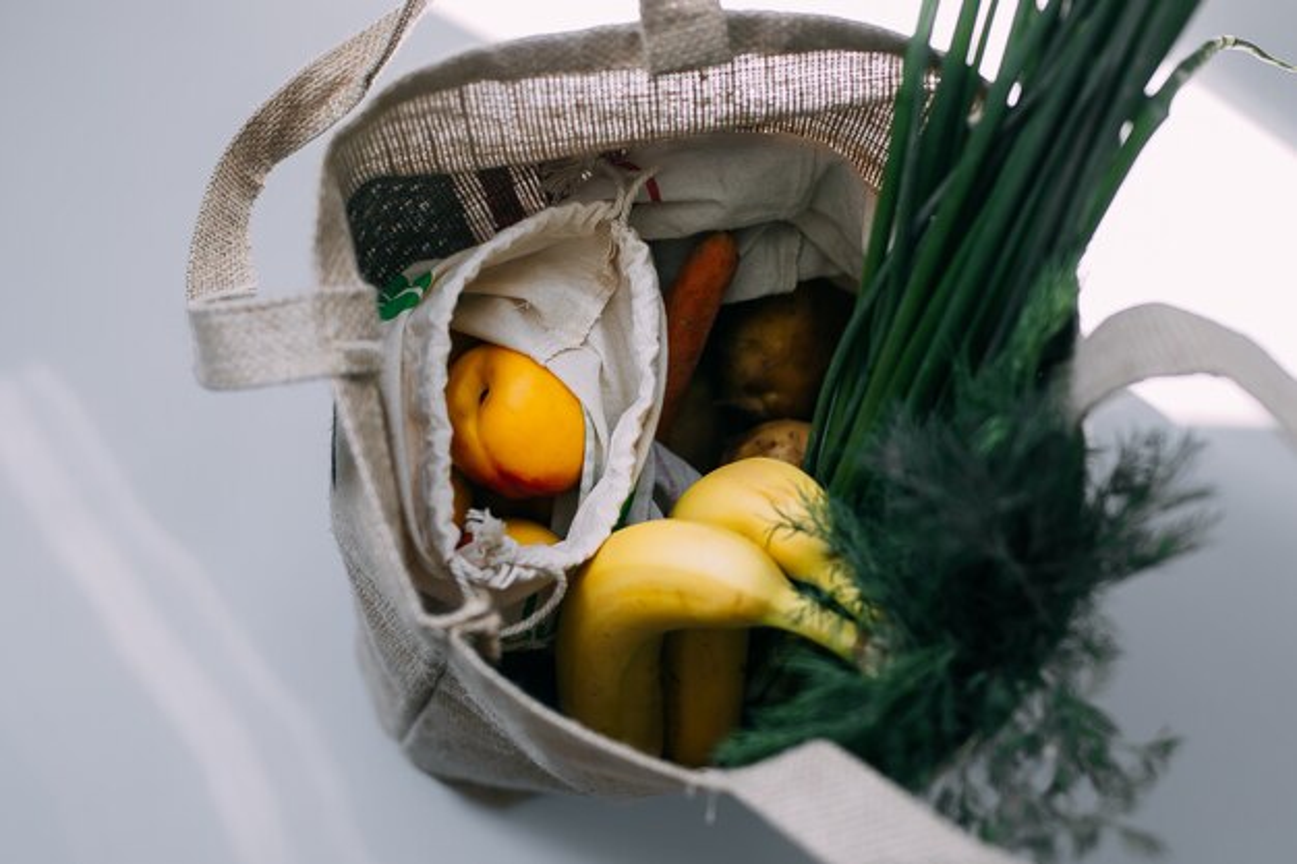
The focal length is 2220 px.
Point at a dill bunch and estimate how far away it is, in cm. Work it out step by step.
Position in the image: (989, 616)
Edges: (943, 811), (1047, 388)
Size in the image = √((1047 - 943)² + (811 - 388)²) = 436 px
Physical size ≈ 19.0 cm
Depth = focal length × physical size / size in the image = 2220 × 19.0 / 436 = 96.7 cm
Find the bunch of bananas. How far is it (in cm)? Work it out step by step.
Position in the image: (699, 610)
Edges: (581, 722), (821, 492)
Size in the image = √((821 - 581)² + (722 - 492)²) = 332 px
Physical size ≈ 16.5 cm
Depth = focal length × physical size / size in the image = 2220 × 16.5 / 332 = 110.3 cm
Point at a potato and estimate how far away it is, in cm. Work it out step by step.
Position in the image: (780, 351)
Edges: (730, 407), (833, 286)
Size in the image = √((833 - 730)² + (407 - 286)²) = 159 px
Physical size ≈ 8.9 cm
Depth = focal length × physical size / size in the image = 2220 × 8.9 / 159 = 124.3 cm
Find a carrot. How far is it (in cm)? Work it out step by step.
Position in the image: (693, 315)
Edges: (659, 438), (717, 233)
Size in the image = √((717 - 659)² + (438 - 233)²) = 213 px
Physical size ≈ 11.7 cm
Depth = focal length × physical size / size in the image = 2220 × 11.7 / 213 = 121.9 cm
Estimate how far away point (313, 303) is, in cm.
100.7
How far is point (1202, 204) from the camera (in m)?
1.42
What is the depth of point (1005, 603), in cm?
96.7
